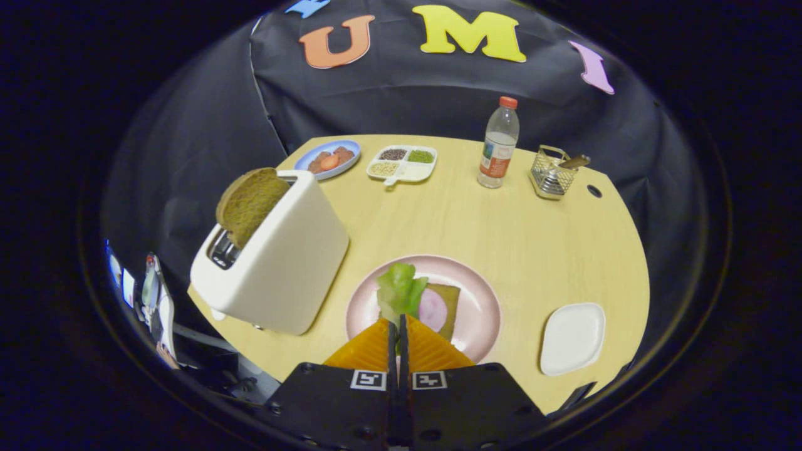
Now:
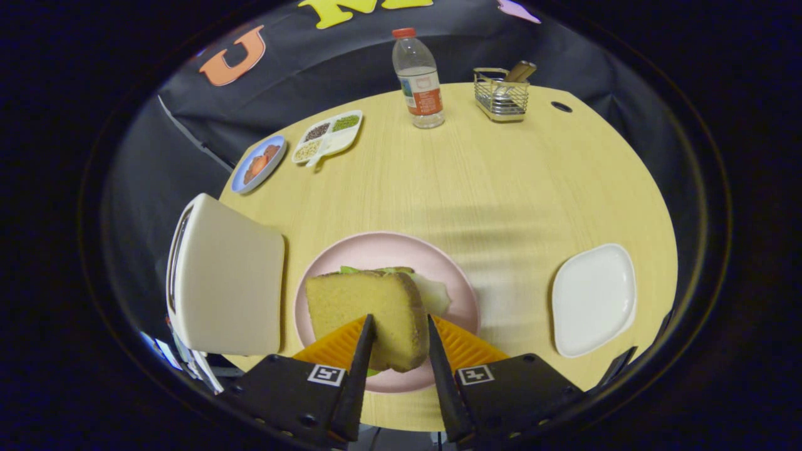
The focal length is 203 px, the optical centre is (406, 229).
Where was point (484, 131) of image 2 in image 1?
[528, 201]
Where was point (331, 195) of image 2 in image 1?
[400, 216]
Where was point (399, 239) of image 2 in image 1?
[457, 266]
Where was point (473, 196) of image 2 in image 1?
[510, 250]
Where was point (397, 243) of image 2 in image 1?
[454, 269]
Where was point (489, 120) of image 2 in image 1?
[535, 194]
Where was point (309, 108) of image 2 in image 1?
[385, 125]
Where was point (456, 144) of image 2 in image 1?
[507, 207]
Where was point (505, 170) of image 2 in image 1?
[536, 236]
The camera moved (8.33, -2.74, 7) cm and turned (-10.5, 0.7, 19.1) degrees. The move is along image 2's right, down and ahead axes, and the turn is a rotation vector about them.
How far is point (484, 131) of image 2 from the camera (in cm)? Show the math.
In image 1: (528, 201)
Lens distortion: too large to triangulate
Estimated depth ~ 29.1 cm
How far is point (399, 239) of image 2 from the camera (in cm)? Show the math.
In image 1: (457, 266)
Lens distortion: too large to triangulate
Estimated depth ~ 21.1 cm
